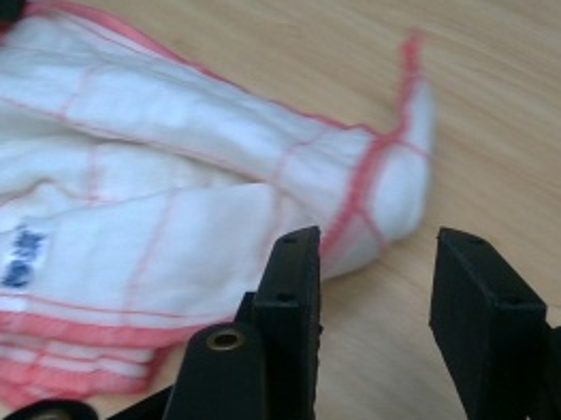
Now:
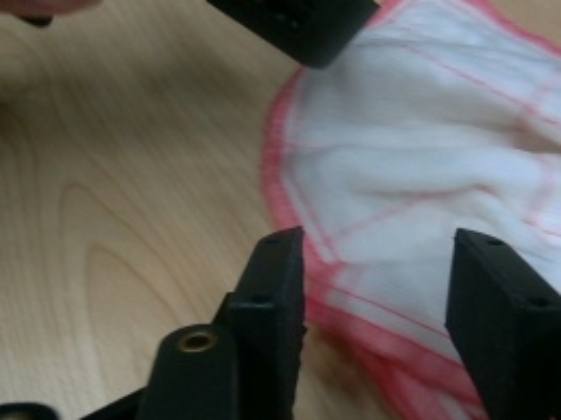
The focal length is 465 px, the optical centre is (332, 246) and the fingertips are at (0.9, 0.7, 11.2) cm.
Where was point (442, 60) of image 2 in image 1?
out of view
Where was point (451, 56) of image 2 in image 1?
[3, 85]
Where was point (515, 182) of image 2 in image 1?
[62, 171]
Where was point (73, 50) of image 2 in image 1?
out of view
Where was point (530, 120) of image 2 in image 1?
[68, 126]
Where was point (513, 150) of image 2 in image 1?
[73, 147]
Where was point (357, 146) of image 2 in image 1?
out of view
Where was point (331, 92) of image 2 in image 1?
out of view
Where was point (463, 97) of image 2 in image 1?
[20, 118]
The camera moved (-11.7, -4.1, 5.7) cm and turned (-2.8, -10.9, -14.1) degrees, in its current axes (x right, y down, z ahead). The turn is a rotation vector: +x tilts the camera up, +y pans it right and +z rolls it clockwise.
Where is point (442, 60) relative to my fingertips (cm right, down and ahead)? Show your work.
In image 1: out of view, so can't triangulate
Depth ≈ 15.3 cm
Right of the camera = (x - centre x) × depth / focal length = (442 - 332) × 15.3 / 465 = 3.6 cm
Down from the camera = (y - centre y) × depth / focal length = (60 - 246) × 15.3 / 465 = -6.1 cm
From the fingertips = (right, down, depth) - fingertips = (3.6, -6.1, 15.3) - (0.9, 0.7, 11.2) = (2.7, -6.8, 4.1) cm
Would closing now pinch that exact spot? no
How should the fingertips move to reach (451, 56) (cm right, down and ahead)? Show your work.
In image 1: (3, 85)
Lens distortion: small
Corrected for the turn = (3, 85) rotated by (2.8, 10.9, 14.1) degrees = (161, 17)
Parallax in x = 161 - 451 = -290 px
Pixels from centre = 161 - 332 = -171 px
Depth = (focal length × move right - pixels from centre × move ahead) / parallax = (465 × (-11.7) - (-171) × 5.7) / (-290) = (-5440.5 - (-974.7)) / (-290) = -4465.8 / (-290) = 15.4 cm
Right of the camera = (x - centre x) × depth / focal length = (451 - 332) × 15.4 / 465 = 3.9 cm
Down from the camera = (y - centre y) × depth / focal length = (56 - 246) × 15.4 / 465 = -6.3 cm
From the fingertips = (right, down, depth) - fingertips = (3.9, -6.3, 15.4) - (0.9, 0.7, 11.2) = (3.0, -7.0, 4.2) cm
Would closing now pinch that exact spot? no
